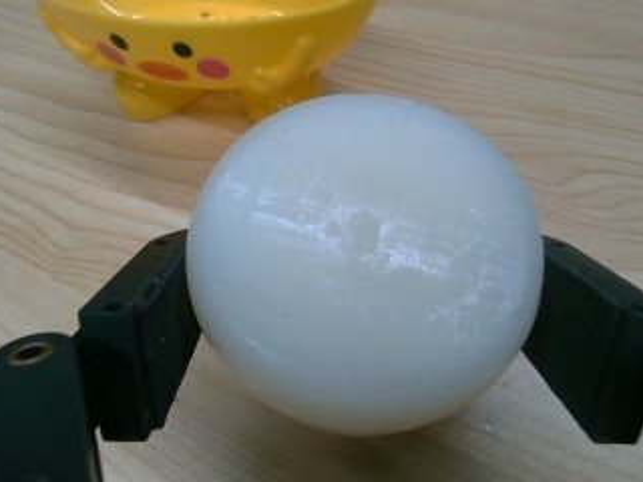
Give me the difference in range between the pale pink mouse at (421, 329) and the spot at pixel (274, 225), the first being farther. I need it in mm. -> I don't see the pale pink mouse anywhere in the frame.
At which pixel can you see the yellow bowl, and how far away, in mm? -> (203, 39), 123 mm
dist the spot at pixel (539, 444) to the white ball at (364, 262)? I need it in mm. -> A straight line from the spot at pixel (539, 444) to the white ball at (364, 262) would be 87 mm long.
